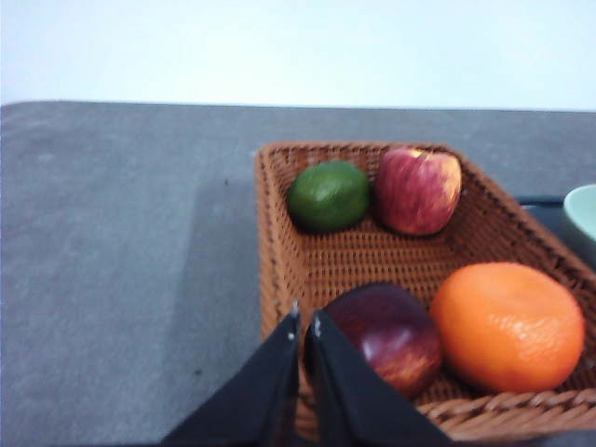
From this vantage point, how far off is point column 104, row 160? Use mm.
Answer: Depth: 500 millimeters.
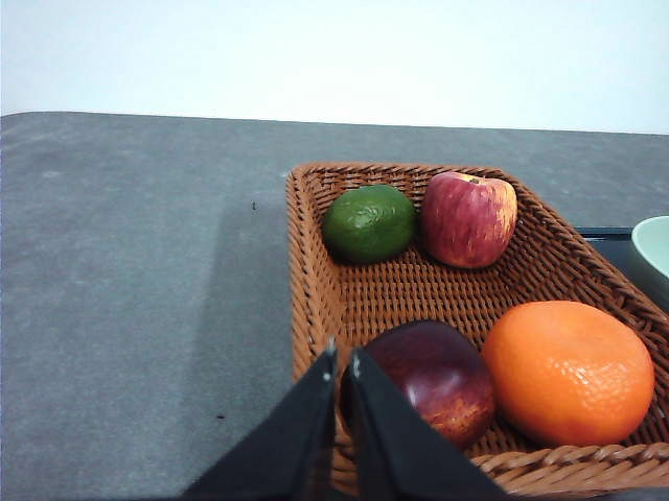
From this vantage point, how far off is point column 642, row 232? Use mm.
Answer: Depth: 353 millimeters.
